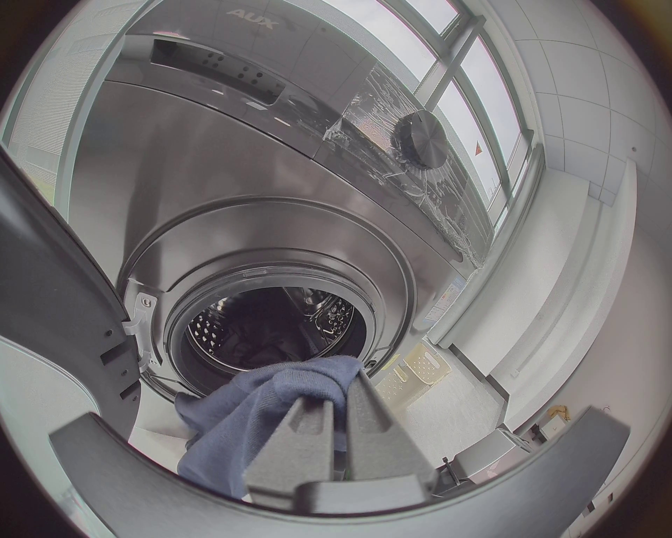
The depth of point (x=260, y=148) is 118mm.
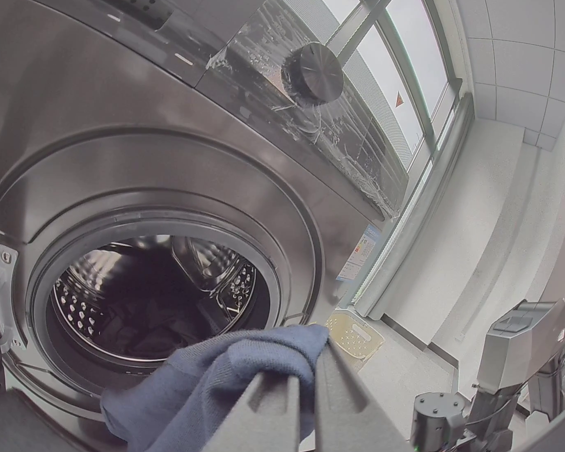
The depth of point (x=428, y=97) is 1586mm.
